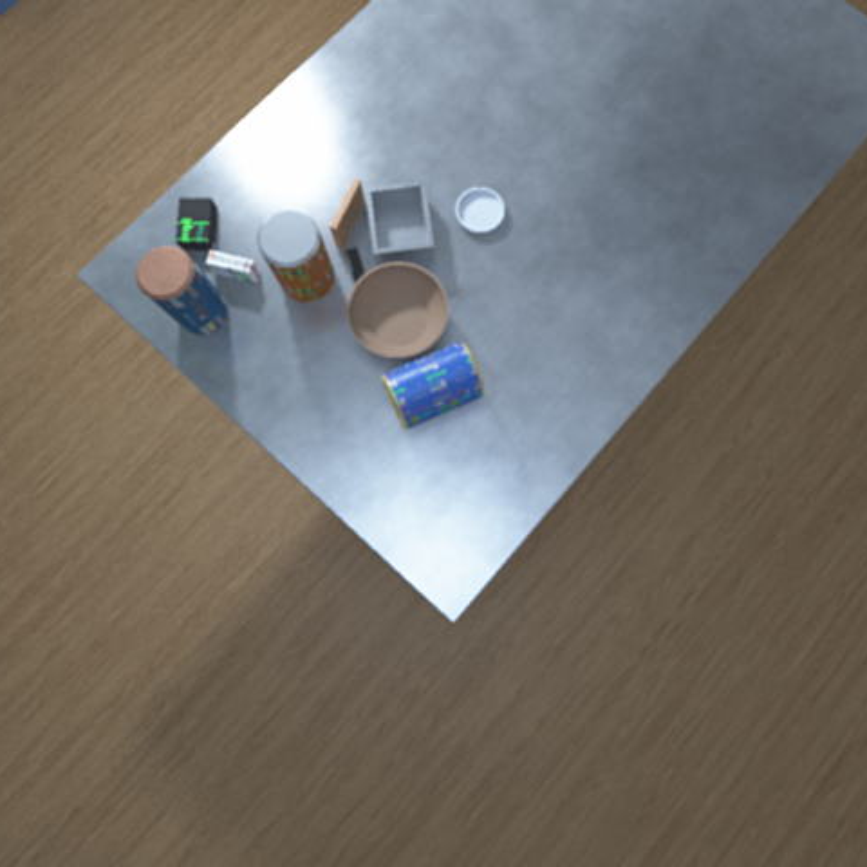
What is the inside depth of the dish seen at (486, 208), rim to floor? 9 mm.
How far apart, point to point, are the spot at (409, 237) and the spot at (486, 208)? 115 mm.
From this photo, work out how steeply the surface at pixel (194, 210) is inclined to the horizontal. 0 degrees.
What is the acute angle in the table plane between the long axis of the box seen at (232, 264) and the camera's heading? 71 degrees.
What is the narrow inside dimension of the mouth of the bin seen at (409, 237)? 66 mm.
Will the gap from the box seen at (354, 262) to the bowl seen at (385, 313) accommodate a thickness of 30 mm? No.
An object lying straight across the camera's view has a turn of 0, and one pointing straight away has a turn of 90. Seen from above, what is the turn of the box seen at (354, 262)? 73 degrees.
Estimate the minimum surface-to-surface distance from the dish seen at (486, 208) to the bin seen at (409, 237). 38 mm.
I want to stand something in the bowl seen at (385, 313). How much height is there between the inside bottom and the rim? 34 mm.
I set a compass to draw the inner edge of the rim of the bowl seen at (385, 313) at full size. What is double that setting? 122 mm.
